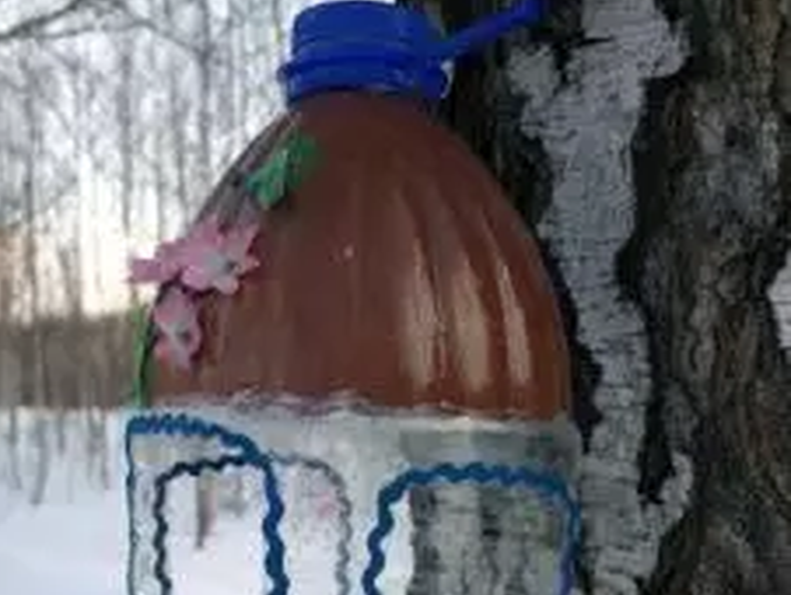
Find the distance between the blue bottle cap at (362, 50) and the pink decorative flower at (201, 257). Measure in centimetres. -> I get 8.3 centimetres.
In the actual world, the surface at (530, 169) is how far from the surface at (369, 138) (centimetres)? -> Somewhere around 8.1 centimetres.
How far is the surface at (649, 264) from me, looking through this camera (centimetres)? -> 72.8 centimetres from the camera.
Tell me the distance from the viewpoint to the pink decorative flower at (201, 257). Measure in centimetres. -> It's roughly 69.8 centimetres from the lens.
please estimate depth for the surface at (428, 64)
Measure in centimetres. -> The surface at (428, 64) sits about 72.3 centimetres away.
